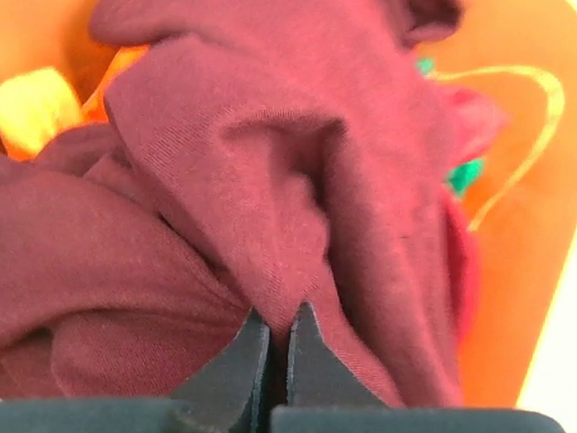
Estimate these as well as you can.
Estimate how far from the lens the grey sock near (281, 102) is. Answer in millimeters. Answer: not in the image
